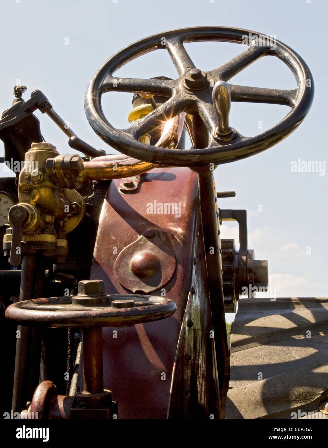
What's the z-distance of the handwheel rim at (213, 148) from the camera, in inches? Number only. 40.5
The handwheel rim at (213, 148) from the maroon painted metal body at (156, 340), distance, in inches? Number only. 13.7
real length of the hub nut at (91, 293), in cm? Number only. 5.0
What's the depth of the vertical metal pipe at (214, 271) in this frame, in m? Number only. 1.395
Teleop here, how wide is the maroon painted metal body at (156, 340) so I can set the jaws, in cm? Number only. 21.4
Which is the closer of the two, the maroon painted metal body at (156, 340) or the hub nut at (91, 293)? hub nut
